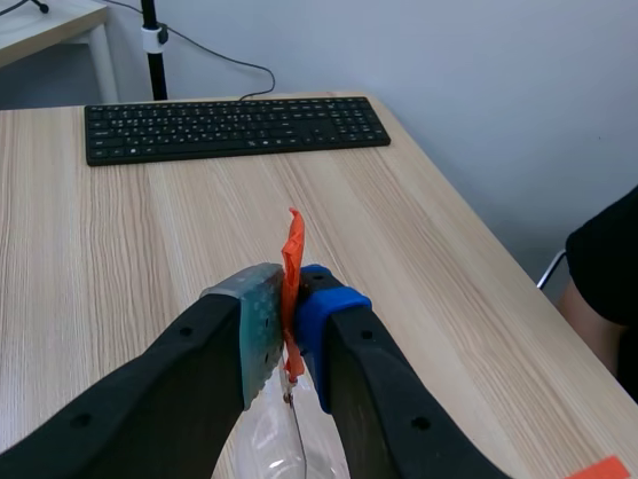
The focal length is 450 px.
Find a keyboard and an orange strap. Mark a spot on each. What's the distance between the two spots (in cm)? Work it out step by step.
Keyboard: at (136, 132), depth ≈ 59.1 cm
Orange strap: at (286, 321), depth ≈ 12.7 cm
Difference across the image ≈ 31.9 cm
Depth difference = 59.1 - 12.7 = 46.4 cm
Straight-line distance = √(difference across the image² + depth difference²) = √(31.9² + 46.4²) = 56.3 cm
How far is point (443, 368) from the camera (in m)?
0.446
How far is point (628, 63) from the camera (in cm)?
63.9
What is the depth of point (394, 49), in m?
0.733
